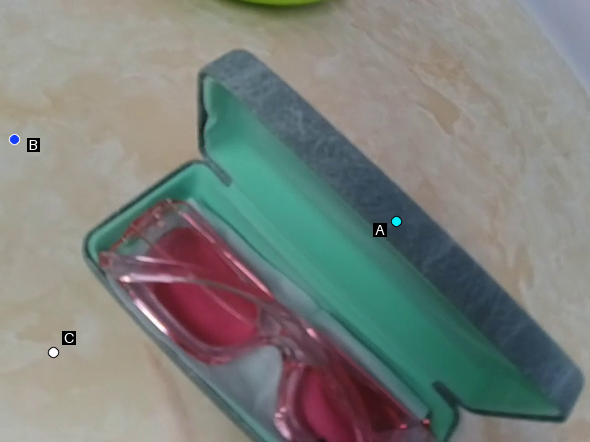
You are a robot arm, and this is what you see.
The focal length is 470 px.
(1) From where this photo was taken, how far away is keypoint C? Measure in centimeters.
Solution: approximately 16.5 cm
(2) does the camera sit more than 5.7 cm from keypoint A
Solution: yes
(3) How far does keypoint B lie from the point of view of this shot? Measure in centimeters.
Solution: approximately 19.5 cm
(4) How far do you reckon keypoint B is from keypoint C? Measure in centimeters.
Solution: approximately 10.0 cm
